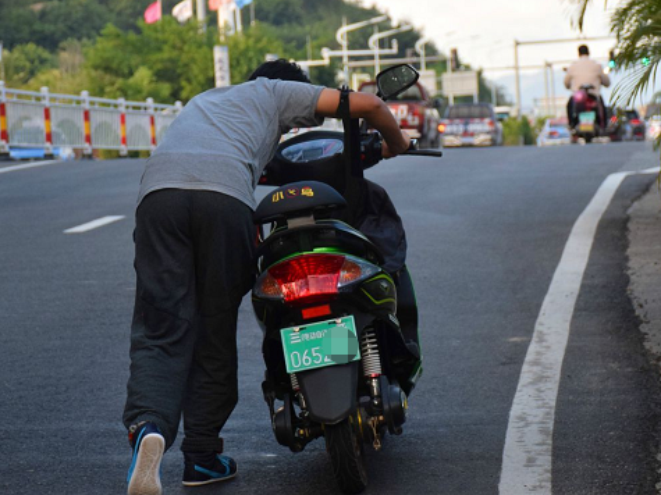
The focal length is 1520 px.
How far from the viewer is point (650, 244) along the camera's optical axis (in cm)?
1175

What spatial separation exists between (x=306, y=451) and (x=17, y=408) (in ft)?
5.16

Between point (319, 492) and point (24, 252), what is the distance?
7.74 metres

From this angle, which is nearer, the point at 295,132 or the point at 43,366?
the point at 295,132

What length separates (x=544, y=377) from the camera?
717cm

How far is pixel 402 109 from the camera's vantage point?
138 ft

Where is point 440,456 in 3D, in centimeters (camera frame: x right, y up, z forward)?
(42, -81, 586)

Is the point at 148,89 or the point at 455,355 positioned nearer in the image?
the point at 455,355

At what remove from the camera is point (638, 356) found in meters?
7.63

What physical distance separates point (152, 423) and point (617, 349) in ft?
10.8

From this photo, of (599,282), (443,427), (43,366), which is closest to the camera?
(443,427)

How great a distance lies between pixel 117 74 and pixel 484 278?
214ft

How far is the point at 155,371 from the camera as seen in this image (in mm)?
5407

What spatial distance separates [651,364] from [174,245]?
2.91m

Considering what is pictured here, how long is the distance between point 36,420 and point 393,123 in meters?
2.18

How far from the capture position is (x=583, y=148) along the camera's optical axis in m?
26.3

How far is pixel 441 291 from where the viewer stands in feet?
33.2

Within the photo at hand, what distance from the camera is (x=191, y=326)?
5.51 metres

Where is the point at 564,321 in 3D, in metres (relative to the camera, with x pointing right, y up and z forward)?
(1.33, -0.42, 8.66)

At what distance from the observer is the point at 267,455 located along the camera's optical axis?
6069 mm

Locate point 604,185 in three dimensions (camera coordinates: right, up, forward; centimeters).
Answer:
(318, 72, 1760)

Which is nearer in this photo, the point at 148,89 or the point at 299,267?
the point at 299,267

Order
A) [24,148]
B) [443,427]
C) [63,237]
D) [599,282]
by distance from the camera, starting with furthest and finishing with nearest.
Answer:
[24,148], [63,237], [599,282], [443,427]
